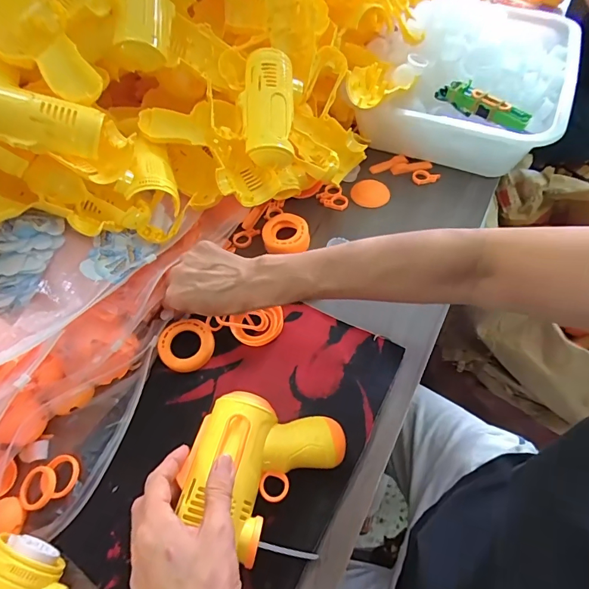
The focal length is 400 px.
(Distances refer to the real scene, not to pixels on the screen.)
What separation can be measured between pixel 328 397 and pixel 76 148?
0.334m

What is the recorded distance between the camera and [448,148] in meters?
0.541

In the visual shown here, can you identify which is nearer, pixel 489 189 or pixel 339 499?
pixel 339 499

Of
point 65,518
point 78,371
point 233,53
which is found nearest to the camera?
point 65,518

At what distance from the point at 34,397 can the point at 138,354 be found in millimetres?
98

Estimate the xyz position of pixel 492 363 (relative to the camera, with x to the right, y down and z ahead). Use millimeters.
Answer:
(340, 119, 678)

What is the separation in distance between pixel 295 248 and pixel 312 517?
285 mm

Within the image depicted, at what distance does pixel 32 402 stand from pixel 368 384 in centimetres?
32.4

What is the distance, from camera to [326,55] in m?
0.479

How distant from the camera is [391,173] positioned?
1.889 feet

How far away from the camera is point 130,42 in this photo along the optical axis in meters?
0.407

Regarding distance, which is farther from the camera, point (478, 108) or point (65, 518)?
point (478, 108)

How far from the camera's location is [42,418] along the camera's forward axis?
376 mm

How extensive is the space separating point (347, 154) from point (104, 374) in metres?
0.389

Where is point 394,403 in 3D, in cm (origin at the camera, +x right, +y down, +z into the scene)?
(9.8, 10.7, 39.0)

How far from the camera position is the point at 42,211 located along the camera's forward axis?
399mm

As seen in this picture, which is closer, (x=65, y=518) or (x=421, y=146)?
(x=65, y=518)

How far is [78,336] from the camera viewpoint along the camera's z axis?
1.323ft

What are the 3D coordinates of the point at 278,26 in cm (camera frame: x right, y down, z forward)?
(-1.9, -31.8, 47.0)

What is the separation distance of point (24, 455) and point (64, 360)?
9.4 centimetres

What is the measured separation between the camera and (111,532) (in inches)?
13.27

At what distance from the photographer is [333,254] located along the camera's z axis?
0.361 m

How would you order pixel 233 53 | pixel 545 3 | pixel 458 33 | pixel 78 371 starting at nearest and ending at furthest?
1. pixel 78 371
2. pixel 233 53
3. pixel 458 33
4. pixel 545 3
